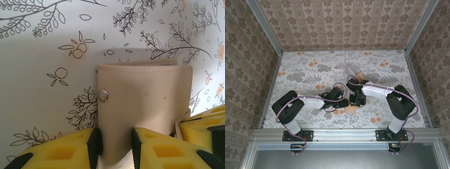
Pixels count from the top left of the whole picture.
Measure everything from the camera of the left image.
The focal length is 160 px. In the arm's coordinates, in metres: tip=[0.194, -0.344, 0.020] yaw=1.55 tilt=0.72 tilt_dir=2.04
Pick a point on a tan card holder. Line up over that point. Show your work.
Tan card holder: pixel (143, 96)
Where the gripper would land: (114, 134)
Offset right in the picture ≈ 0.013 m
Offset up in the picture ≈ 0.023 m
Picture right, in the arm's axes = (cos(yaw), sin(yaw)) = (cos(1.55), sin(1.55)) = (0.021, 1.000)
Picture up, in the arm's axes = (-sin(yaw), cos(yaw)) = (-1.000, 0.021)
Move = offset right · picture right + offset up · picture up = 0.013 · (0.021, 1.000) + 0.023 · (-1.000, 0.021) = (-0.023, 0.013) m
New position = tip + move = (0.194, -0.344) + (-0.023, 0.013) = (0.171, -0.331) m
Distance to move = √((-0.023)² + 0.013²) = 0.026 m
Lined up to begin with (within 0.02 m)? 0.026 ≥ 0.02, so no
